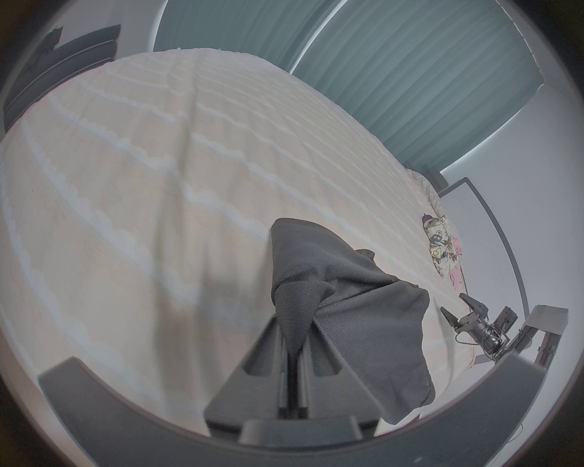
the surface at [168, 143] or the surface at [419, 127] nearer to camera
The surface at [168, 143]

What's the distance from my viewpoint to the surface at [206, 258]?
Approximately 0.113 metres

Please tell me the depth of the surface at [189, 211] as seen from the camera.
Approximately 0.120 metres

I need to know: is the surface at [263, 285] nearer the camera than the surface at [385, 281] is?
Yep

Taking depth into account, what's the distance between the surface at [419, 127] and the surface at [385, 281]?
Approximately 1.732 metres

